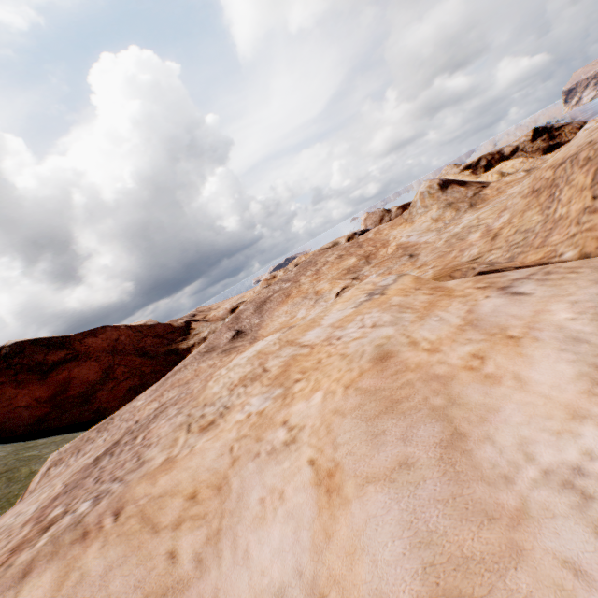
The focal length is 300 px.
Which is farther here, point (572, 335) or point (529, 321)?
point (529, 321)

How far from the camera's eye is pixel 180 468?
471cm

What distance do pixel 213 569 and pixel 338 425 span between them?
6.29 ft

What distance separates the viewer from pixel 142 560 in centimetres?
337

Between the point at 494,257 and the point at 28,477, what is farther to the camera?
the point at 28,477

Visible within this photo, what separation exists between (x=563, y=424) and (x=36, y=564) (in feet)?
20.6

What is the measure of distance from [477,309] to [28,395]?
26.6 meters

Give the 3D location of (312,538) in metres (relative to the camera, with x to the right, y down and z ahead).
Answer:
(0.12, 2.18, 2.72)

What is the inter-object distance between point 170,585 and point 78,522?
2395mm

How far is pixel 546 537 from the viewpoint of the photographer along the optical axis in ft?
6.58

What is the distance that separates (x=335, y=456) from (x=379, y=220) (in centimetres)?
6187

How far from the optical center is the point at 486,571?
1989 mm

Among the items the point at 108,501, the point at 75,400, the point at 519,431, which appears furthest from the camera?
the point at 75,400

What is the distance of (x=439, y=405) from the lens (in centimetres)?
346

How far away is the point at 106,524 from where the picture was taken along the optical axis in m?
4.11

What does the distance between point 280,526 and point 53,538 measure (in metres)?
3.67

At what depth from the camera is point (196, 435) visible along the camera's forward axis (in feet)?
18.4

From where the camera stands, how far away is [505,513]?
7.36ft

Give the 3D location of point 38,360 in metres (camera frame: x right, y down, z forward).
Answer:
(-19.16, 4.51, 22.02)

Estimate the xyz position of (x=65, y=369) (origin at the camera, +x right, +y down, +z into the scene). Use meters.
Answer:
(-17.51, 5.30, 22.45)

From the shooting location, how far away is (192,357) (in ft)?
48.9

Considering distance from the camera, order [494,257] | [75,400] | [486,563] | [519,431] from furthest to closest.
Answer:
[75,400] > [494,257] > [519,431] > [486,563]

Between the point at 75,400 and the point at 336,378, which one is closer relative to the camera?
the point at 336,378
